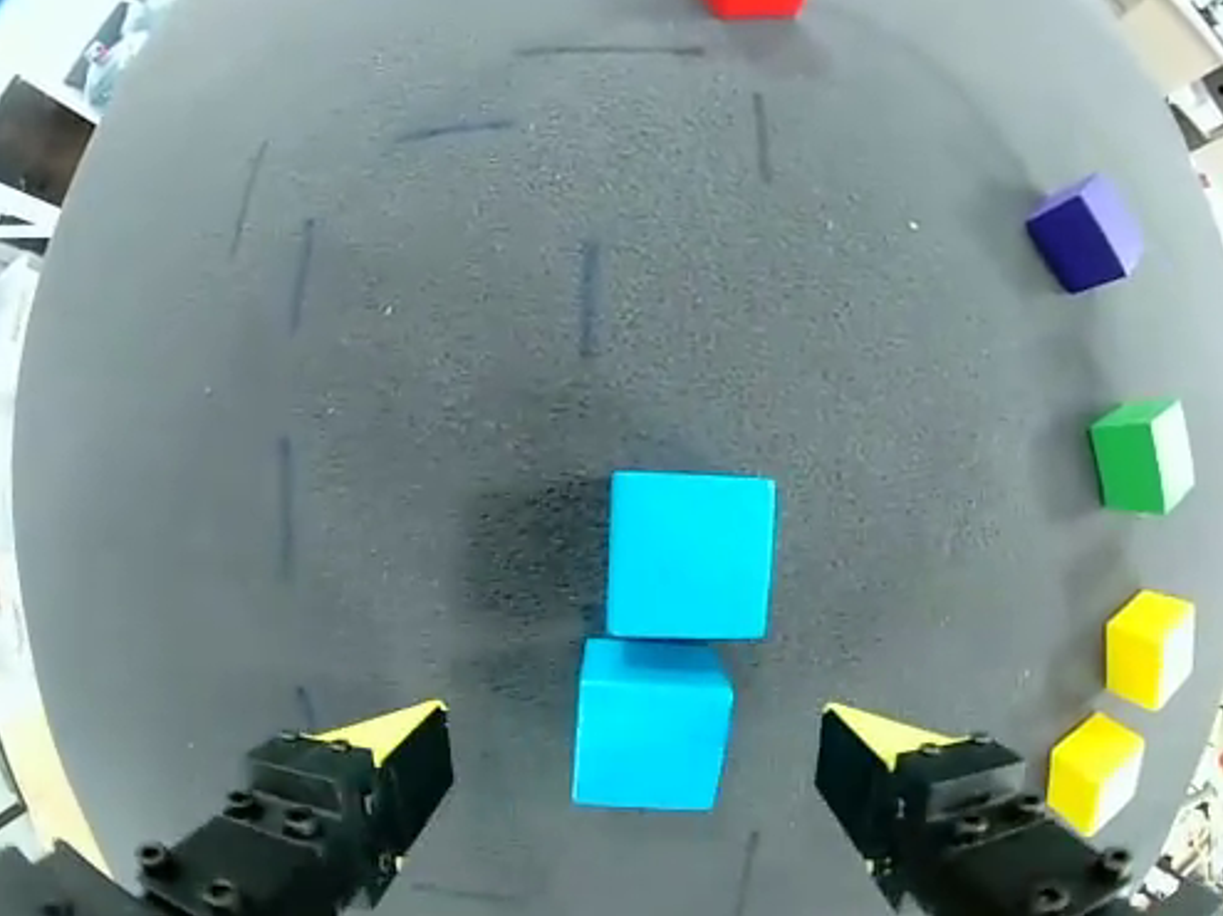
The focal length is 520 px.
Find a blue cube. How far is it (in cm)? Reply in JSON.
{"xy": [689, 535], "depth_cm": 9.3}
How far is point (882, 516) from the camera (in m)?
0.12
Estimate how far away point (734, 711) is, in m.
0.13
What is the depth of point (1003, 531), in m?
0.13
